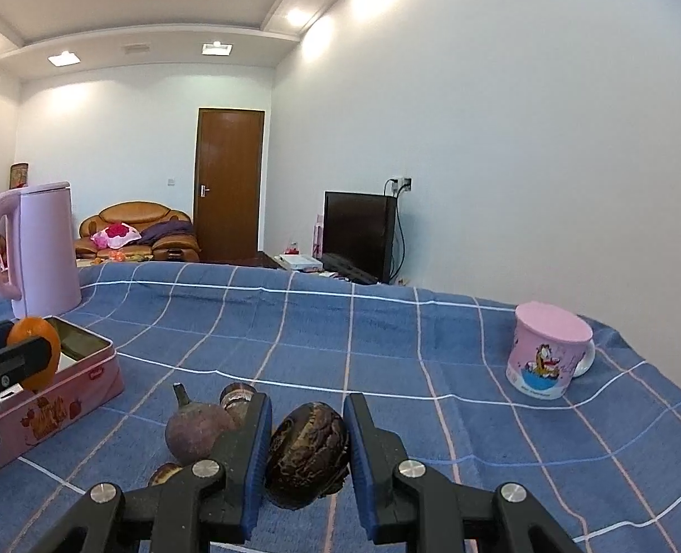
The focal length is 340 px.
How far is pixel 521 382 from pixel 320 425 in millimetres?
334

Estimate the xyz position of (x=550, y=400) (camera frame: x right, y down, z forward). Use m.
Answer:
(0.246, 0.132, 0.320)

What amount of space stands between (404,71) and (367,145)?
1.857 ft

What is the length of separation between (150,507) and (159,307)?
454 millimetres

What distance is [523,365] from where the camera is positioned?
0.338 m

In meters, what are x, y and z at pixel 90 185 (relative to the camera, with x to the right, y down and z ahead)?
(-3.036, -1.246, 3.320)

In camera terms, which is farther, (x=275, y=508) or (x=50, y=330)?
(x=275, y=508)

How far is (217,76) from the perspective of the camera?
3.766 m

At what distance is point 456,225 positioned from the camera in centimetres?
144.0

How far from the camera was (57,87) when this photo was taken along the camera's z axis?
2781mm

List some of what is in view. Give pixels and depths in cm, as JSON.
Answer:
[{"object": "tin", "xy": [67, 405], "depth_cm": 19.8}, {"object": "dark wrinkled fruit", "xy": [307, 455], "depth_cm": 8.8}, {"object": "pink cartoon mug", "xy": [549, 357], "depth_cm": 31.2}]

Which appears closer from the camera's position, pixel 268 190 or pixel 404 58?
pixel 404 58

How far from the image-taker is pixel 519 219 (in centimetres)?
112.9

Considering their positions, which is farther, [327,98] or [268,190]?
[268,190]

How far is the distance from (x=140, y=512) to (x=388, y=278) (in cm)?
169.6

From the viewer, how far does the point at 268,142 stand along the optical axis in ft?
13.945

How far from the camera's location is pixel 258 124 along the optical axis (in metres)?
4.172

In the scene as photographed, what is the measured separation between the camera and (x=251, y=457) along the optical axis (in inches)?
3.07
